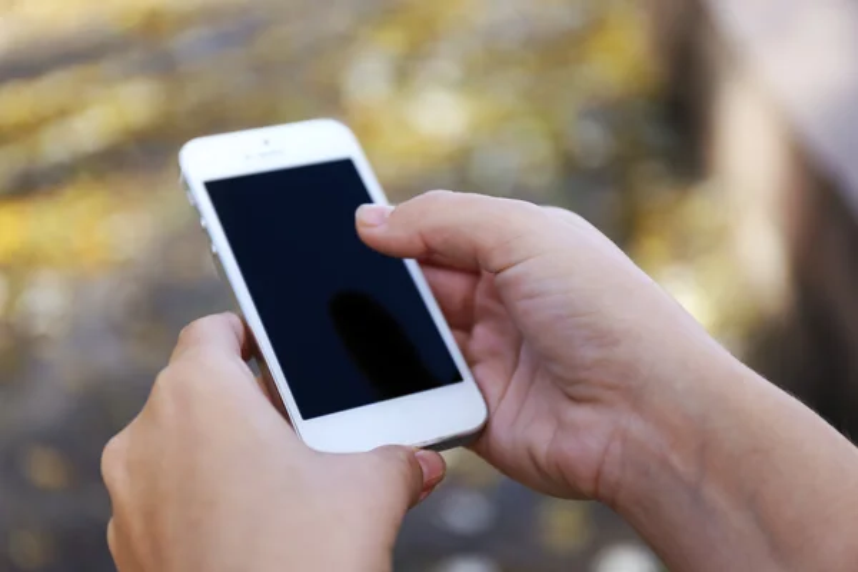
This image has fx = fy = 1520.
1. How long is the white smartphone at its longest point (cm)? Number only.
12.1
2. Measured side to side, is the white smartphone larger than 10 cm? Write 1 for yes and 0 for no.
0
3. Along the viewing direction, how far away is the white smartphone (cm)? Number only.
49.4
